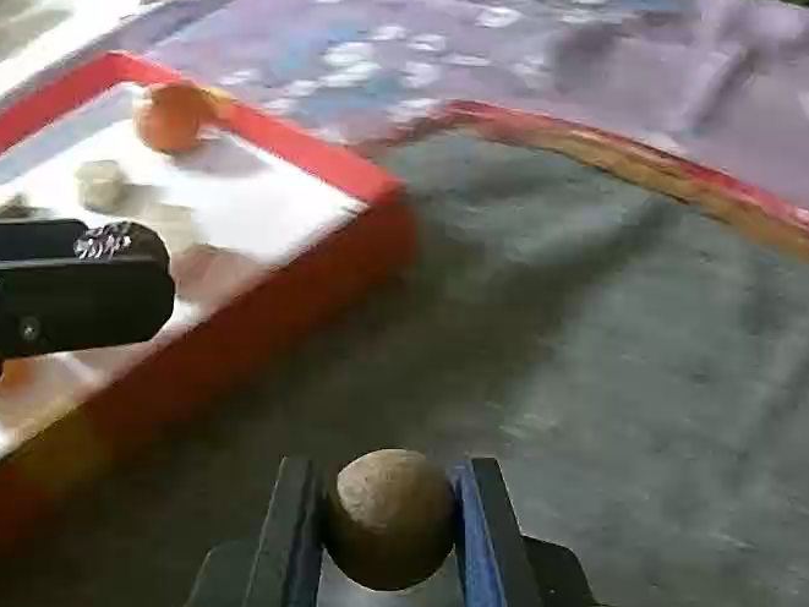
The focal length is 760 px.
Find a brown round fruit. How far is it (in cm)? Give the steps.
Location: (391, 502)
Opposite edges: (385, 590), (392, 450)
Span in the image = √((392 - 385)² + (590 - 450)²) = 140 px
Physical span ≈ 2.2 cm
Depth = focal length × physical span / span in the image = 760 × 2.2 / 140 = 11.9 cm
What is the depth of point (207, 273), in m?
0.273
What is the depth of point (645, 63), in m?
0.339
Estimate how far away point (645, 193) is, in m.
0.257
